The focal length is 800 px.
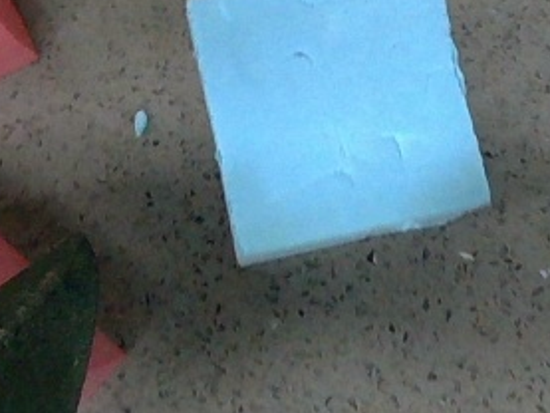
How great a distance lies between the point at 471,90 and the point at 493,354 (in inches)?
3.10

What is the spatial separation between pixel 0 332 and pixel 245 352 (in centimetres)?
14.9

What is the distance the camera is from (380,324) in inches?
9.01

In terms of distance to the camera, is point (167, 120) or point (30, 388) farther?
point (167, 120)

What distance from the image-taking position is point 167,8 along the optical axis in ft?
0.794

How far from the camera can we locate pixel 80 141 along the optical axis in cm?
23.6

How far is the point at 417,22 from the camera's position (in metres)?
0.181

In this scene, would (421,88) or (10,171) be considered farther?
(10,171)

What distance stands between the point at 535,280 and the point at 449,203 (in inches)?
2.77

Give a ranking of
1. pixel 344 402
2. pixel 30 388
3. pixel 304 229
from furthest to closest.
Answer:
pixel 344 402 > pixel 304 229 > pixel 30 388

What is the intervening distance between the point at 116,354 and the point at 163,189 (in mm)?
47

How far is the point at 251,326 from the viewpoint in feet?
0.751

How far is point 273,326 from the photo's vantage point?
0.751 ft

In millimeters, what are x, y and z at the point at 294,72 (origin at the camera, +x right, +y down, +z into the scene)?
(5, -31, 179)

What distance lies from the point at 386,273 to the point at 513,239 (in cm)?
3.9

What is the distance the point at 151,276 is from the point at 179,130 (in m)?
0.043

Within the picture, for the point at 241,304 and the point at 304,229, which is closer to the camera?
the point at 304,229

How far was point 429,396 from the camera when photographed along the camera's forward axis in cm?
22.6

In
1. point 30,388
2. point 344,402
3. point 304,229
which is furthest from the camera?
point 344,402

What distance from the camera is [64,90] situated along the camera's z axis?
0.238 meters

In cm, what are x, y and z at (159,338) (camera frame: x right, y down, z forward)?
(-3.1, 3.6, 22.9)

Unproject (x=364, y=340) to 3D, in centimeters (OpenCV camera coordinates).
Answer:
(2.6, 3.8, 22.8)

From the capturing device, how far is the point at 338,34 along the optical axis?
180 millimetres
